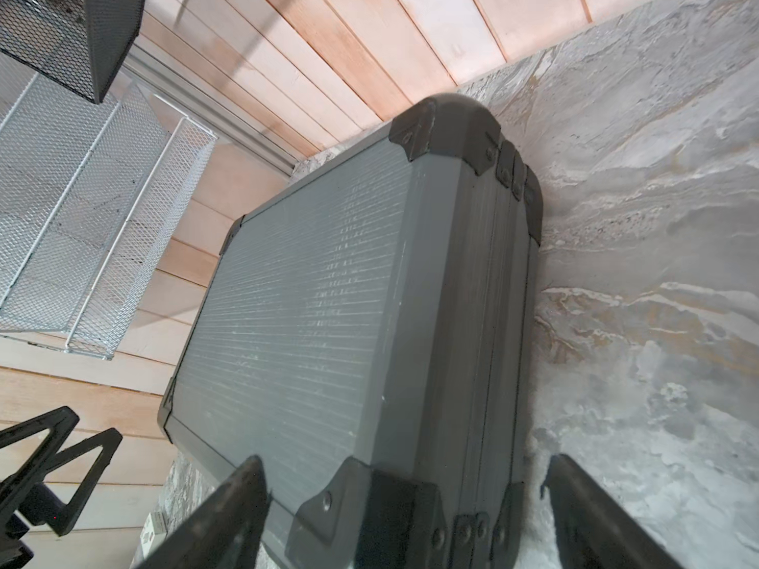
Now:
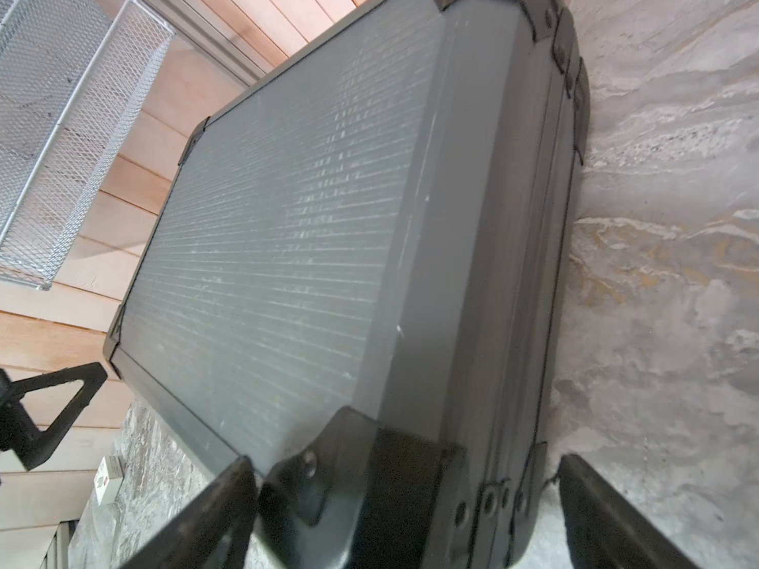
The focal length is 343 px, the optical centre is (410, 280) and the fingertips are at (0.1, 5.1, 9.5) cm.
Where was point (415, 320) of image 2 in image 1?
[394, 392]
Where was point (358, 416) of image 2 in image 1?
[357, 463]
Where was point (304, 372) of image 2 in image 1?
[321, 432]
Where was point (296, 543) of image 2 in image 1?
[317, 562]
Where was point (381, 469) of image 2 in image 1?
[373, 500]
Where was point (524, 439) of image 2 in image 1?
[499, 481]
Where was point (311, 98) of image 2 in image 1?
[327, 210]
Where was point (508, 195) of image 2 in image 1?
[464, 294]
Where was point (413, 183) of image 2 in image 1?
[392, 290]
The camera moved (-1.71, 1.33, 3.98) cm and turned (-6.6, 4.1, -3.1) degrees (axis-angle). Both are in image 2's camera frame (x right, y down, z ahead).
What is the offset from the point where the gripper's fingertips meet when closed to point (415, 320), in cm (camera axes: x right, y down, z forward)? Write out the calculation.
In image 1: (394, 392)
Lens distortion: small
Without the rotation = (394, 392) rotated by (6.6, -4.1, 3.1) degrees = (365, 349)
Shift in x = 365 - 415 = -50 px
Pixels from centre = 365 - 410 = -45 px
Depth = (focal length * move right - pixels from centre * move ahead) / shift = (343 * (-1.71) - (-45) * 3.98) / (-50) = (-586.53 - (-179.1)) / (-50) = -407.43 / (-50) = 8.1 cm
Right of the camera = (x - centre x) * depth / focal length = (415 - 410) * 8.1 / 343 = 0.1 cm
Down from the camera = (y - centre y) * depth / focal length = (320 - 280) * 8.1 / 343 = 0.9 cm
Offset = (right, down, depth) - fingertips = (0.1, 0.9, 8.1) - (0.1, 5.1, 9.5) = (0.0, -4.2, -1.4) cm
Between the fingers? no
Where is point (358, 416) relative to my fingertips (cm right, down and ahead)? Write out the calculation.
In image 1: (357, 463)
Lens distortion: small
Without the rotation = (357, 463) rotated by (6.6, -4.1, 3.1) degrees = (327, 414)
Shift in x = 327 - 358 = -31 px
Pixels from centre = 327 - 410 = -83 px
Depth = (focal length * move right - pixels from centre * move ahead) / shift = (343 * (-1.71) - (-83) * 3.98) / (-31) = (-586.53 - (-330.34)) / (-31) = -256.19 / (-31) = 8.3 cm
Right of the camera ~ -1.3 cm
Down from the camera ~ 3.1 cm
Offset = (right, down, depth) - fingertips = (-1.3, 3.1, 8.3) - (0.1, 5.1, 9.5) = (-1.4, -2.0, -1.2) cm
Between the fingers? no
